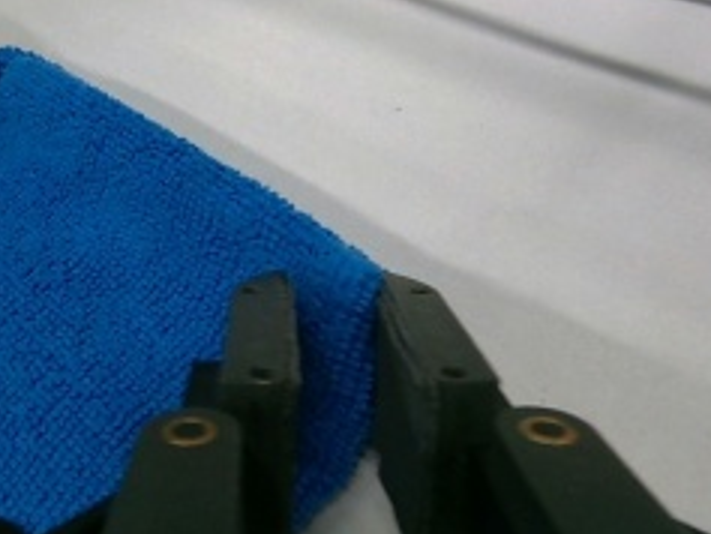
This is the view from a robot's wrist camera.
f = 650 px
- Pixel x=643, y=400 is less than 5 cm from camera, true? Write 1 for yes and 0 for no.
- 0
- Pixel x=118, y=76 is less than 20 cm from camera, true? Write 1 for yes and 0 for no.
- 1
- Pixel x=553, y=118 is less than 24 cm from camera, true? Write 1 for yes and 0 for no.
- 1
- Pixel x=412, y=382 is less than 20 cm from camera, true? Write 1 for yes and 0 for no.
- 1
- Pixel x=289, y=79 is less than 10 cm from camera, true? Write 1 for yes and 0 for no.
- 0
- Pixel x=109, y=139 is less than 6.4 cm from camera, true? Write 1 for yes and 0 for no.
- 0
